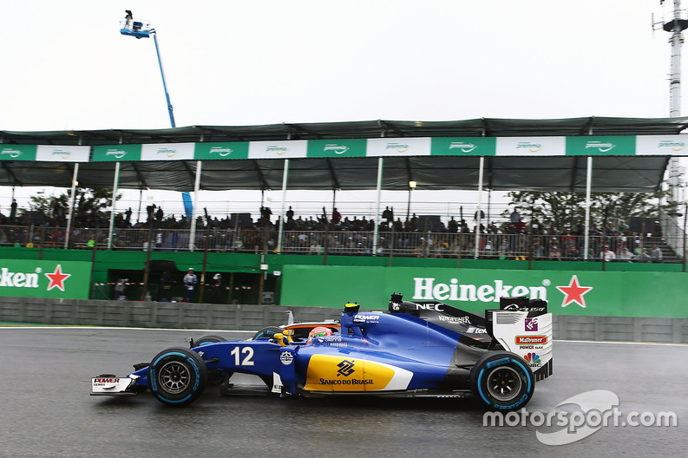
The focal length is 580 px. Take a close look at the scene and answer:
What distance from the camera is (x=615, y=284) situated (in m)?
15.4

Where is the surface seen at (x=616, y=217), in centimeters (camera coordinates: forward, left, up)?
(1804, -849, 37)

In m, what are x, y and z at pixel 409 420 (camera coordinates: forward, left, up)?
(5.95, -0.67, -1.97)

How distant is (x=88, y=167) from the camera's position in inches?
1053

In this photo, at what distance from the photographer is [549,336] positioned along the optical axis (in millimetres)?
7046

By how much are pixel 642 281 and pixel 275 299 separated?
34.2 feet

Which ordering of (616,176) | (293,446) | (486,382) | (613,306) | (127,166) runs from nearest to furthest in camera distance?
(293,446)
(486,382)
(613,306)
(616,176)
(127,166)

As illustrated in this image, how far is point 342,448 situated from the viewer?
5.04m

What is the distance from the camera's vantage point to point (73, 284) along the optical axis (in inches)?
748

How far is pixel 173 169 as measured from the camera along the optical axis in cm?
2601

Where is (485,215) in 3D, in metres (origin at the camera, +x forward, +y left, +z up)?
(18.24, -4.46, 0.42)

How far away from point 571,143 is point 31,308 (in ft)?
57.7

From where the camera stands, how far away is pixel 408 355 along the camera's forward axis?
21.9 feet

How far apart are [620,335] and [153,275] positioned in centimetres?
1547

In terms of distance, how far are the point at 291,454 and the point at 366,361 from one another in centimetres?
170

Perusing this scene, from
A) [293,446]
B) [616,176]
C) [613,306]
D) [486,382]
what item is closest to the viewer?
[293,446]

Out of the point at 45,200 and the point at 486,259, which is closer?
the point at 486,259

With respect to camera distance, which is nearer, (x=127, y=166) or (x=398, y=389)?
(x=398, y=389)

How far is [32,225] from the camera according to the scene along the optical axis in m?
21.5

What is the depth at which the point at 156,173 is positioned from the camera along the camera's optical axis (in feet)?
87.7

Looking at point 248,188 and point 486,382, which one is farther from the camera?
point 248,188

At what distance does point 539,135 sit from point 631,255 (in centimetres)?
553

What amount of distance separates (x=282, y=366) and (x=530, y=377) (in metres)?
2.69
